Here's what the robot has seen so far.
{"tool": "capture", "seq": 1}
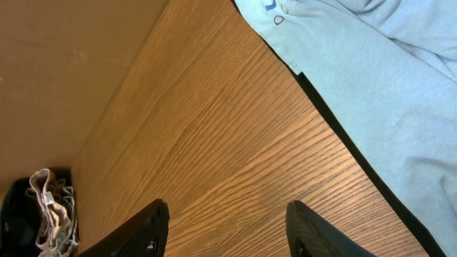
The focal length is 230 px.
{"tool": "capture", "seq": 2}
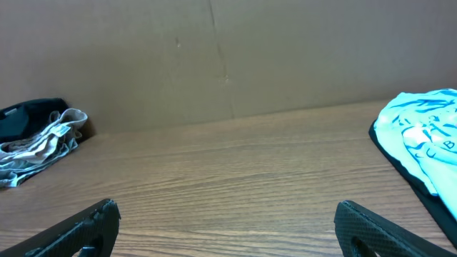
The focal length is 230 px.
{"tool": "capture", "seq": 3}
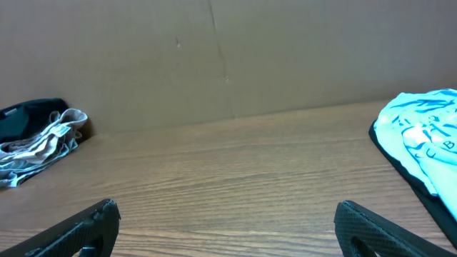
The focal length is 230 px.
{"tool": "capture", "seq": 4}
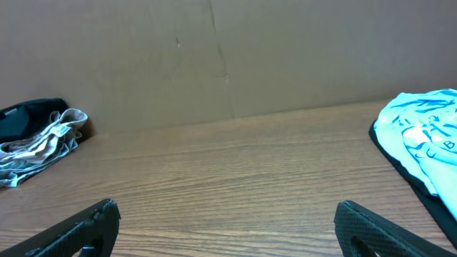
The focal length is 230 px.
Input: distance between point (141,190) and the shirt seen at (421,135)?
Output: ~48.9 cm
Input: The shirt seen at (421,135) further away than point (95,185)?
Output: No
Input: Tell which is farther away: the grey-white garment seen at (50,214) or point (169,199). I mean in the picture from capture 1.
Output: The grey-white garment seen at (50,214)
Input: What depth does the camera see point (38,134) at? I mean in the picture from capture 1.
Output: ~60.6 cm
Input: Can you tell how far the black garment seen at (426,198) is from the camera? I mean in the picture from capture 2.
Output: ~28.3 cm
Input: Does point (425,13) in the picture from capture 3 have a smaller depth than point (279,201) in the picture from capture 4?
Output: No
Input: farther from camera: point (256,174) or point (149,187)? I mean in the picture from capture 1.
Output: Point (149,187)
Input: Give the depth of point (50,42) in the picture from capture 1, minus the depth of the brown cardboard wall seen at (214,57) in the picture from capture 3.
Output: -14.0 cm
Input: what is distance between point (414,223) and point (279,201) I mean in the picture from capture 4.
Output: ~15.7 cm
